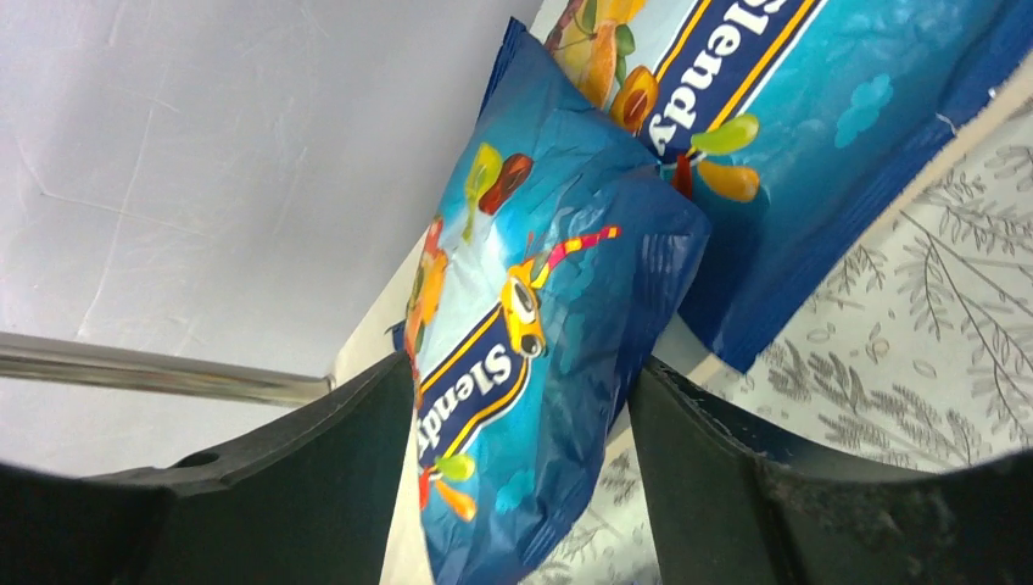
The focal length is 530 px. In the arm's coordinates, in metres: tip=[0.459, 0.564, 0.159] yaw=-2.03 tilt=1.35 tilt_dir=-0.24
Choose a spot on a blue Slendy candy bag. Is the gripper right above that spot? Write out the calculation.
Blue Slendy candy bag: at (564, 243)
Going straight down, the gripper lands at: (549, 371)
Offset right in the image ≈ 0.009 m
Offset up in the image ≈ 0.040 m
Image right, in the arm's axes = (cos(yaw), sin(yaw)) = (cos(-2.03), sin(-2.03)) = (-0.443, -0.896)
Image up, in the arm's axes = (-sin(yaw), cos(yaw)) = (0.896, -0.443)
Move = offset right × image right + offset up × image up = 0.009 × (-0.443, -0.896) + 0.040 × (0.896, -0.443) = (0.032, -0.026) m
Goal = tip + move = (0.459, 0.564) + (0.032, -0.026) = (0.491, 0.538) m
Distance to move = √(0.032² + (-0.026)²) = 0.041 m
Lined up (within 0.02 m)? 0.041 ≥ 0.02, so no
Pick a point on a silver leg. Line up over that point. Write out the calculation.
Silver leg: at (48, 360)
Going straight down, the gripper lands at: (549, 371)
Offset right in the image ≈ -0.278 m
Offset up in the image ≈ 0.039 m
Image right, in the arm's axes = (cos(yaw), sin(yaw)) = (cos(-2.03), sin(-2.03)) = (-0.443, -0.896)
Image up, in the arm's axes = (-sin(yaw), cos(yaw)) = (0.896, -0.443)
Move = offset right × image right + offset up × image up = -0.278 × (-0.443, -0.896) + 0.039 × (0.896, -0.443) = (0.158, 0.232) m
Goal = tip + move = (0.459, 0.564) + (0.158, 0.232) = (0.617, 0.796) m
Distance to move = √(0.158² + 0.232²) = 0.281 m
Lined up to begin with (within 0.02 m)? 0.281 ≥ 0.02, so no
